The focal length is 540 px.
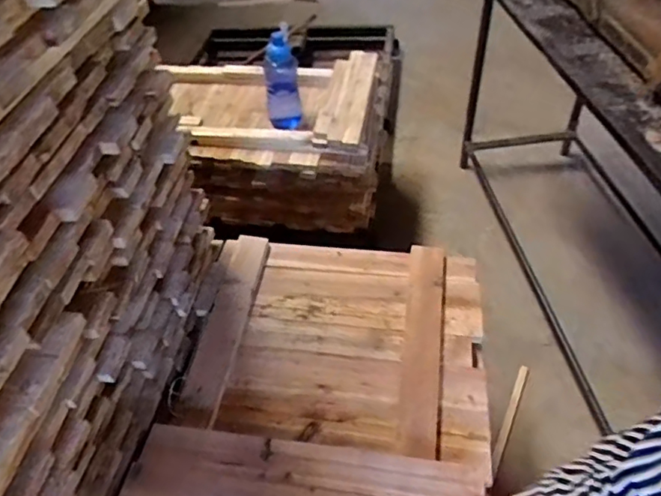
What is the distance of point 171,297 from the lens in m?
0.909

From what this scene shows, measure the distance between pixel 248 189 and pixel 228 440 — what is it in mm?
929

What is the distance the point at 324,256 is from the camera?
109.6 cm

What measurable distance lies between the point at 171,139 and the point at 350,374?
49.6 centimetres

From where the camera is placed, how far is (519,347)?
1537 millimetres

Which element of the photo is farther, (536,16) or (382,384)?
(536,16)

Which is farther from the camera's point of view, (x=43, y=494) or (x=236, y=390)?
(x=236, y=390)

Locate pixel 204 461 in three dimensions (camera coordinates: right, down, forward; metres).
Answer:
(-0.182, 0.310, 0.783)

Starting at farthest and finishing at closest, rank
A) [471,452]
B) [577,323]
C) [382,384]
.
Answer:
[577,323] > [382,384] > [471,452]

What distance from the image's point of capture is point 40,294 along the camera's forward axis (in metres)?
0.577

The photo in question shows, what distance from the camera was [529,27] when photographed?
133.6 cm

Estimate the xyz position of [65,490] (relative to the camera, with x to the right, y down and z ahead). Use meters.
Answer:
(-0.306, 0.279, 0.619)

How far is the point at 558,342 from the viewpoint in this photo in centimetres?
153.1

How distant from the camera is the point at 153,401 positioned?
867 mm

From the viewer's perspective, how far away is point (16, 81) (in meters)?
0.506

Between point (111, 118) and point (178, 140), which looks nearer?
point (111, 118)

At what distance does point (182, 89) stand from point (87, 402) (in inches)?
50.33

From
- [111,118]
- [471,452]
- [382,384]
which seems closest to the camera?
[111,118]

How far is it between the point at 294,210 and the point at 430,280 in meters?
0.713

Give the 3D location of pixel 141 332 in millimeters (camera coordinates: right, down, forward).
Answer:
(-293, 130, 831)

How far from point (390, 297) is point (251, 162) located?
693 millimetres

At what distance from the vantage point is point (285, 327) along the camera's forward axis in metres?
0.985

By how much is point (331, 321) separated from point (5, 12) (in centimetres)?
67.2
